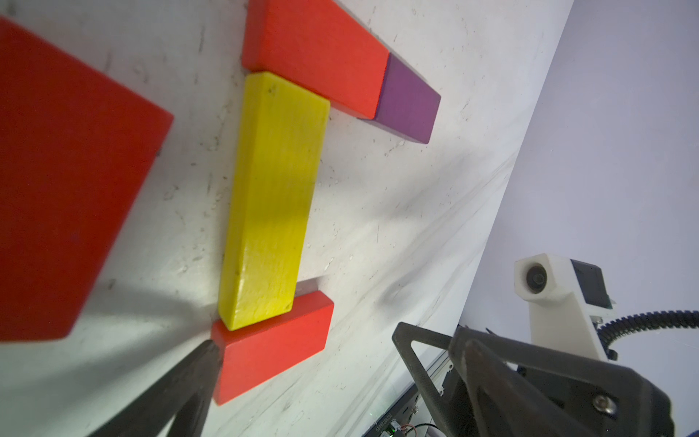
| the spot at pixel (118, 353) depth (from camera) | 84 mm |
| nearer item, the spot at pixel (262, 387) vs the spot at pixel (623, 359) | the spot at pixel (262, 387) |
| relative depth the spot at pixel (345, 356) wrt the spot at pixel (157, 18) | 134 mm |
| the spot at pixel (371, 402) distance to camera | 276 mm |
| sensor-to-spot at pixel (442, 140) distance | 205 mm |
